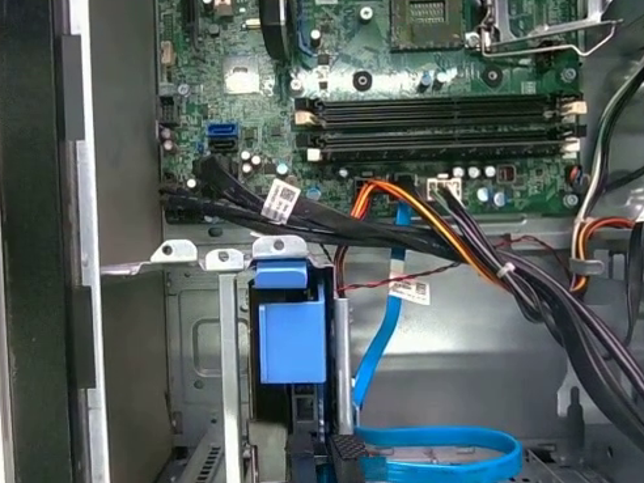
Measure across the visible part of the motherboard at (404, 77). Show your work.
Real span ≈ 24.6 cm
Edge pixels: (159, 77), (579, 77)
Span in pixels = 579 - 159 = 420 px
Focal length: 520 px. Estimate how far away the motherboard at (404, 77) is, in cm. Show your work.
Distance = focal length * real span / span in pixels = 520 * 24.6 / 420 = 30.5 cm
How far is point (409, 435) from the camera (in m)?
0.18
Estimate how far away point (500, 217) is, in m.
0.31
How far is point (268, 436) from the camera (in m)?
0.17
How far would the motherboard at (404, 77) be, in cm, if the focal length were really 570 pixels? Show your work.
Distance = focal length * real span / span in pixels = 570 * 24.6 / 420 = 33.4 cm
